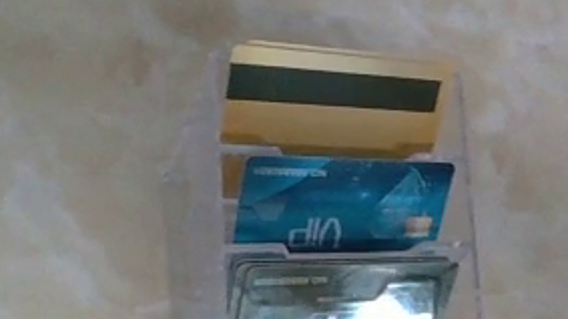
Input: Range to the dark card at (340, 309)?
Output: 28.5 centimetres
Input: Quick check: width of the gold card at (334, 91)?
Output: 3.8 centimetres
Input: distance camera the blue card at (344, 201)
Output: 28.7 centimetres
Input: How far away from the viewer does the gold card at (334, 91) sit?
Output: 28.5 centimetres
